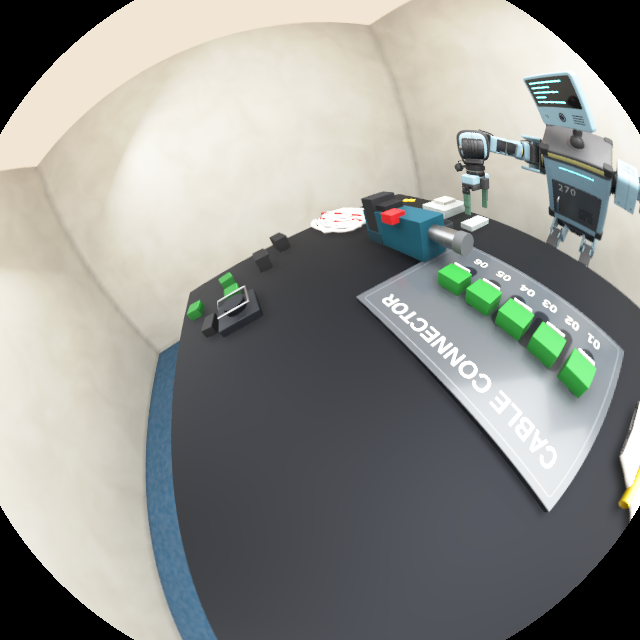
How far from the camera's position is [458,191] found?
169.4 centimetres

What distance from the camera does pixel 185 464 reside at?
32.1 centimetres

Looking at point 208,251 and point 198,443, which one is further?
point 208,251

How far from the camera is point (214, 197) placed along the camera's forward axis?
5.045ft

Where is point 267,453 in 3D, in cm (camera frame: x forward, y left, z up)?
(31.1, 8.5, -21.7)

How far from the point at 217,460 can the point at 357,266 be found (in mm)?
582

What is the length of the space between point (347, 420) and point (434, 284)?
1.121 ft

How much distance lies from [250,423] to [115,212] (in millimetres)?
2136

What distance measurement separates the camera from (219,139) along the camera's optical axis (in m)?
1.262

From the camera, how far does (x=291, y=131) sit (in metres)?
1.433

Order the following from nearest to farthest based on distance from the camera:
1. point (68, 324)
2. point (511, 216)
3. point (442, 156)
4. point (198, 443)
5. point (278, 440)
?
1. point (278, 440)
2. point (198, 443)
3. point (68, 324)
4. point (511, 216)
5. point (442, 156)

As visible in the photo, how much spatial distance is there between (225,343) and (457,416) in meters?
0.542

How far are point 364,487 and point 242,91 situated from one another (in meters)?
2.361

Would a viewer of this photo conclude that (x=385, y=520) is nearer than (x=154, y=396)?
Yes

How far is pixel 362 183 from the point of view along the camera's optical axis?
194.8cm

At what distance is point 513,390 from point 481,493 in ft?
0.517

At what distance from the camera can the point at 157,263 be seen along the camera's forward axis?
161.2cm

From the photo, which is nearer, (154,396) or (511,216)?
(511,216)

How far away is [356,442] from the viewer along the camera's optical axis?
0.288m

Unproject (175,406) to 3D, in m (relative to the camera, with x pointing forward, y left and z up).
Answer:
(0.440, 0.356, -0.213)

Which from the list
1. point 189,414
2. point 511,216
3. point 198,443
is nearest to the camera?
point 198,443

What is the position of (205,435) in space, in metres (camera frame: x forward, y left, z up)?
(0.363, 0.228, -0.230)

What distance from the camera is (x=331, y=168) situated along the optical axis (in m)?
1.760
